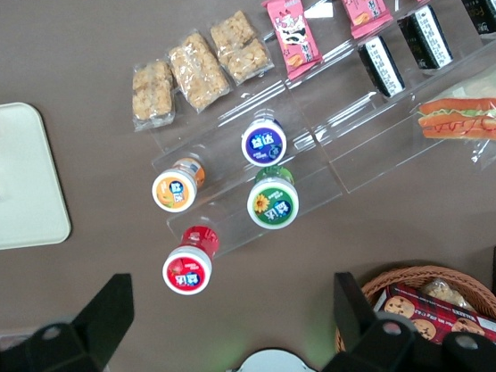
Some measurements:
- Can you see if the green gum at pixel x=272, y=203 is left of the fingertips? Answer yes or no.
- no
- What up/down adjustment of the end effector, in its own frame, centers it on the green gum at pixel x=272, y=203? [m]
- Move 0.023 metres down.
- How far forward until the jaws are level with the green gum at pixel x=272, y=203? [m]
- It's 0.215 metres.
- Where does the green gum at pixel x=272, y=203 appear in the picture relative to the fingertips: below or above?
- The green gum at pixel x=272, y=203 appears above the fingertips in the picture.
